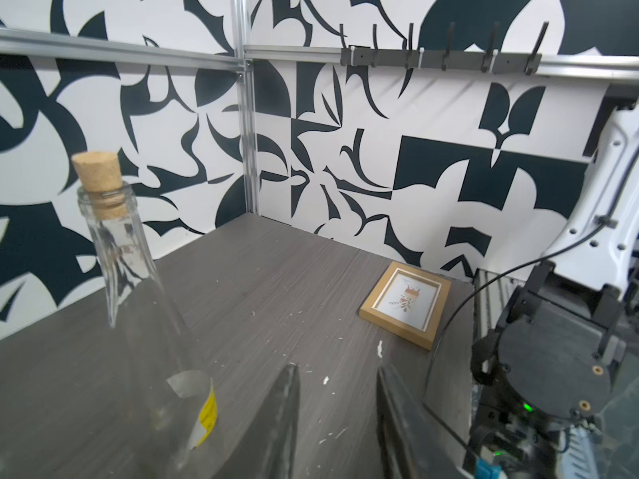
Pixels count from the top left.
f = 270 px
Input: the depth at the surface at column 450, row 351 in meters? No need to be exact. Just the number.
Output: 0.48
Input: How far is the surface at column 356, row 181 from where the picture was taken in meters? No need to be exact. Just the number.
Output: 0.76
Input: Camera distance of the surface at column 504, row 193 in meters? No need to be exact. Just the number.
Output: 0.60
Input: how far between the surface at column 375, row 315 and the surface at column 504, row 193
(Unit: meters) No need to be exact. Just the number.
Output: 0.41
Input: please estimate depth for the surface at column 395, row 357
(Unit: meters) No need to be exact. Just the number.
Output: 0.47
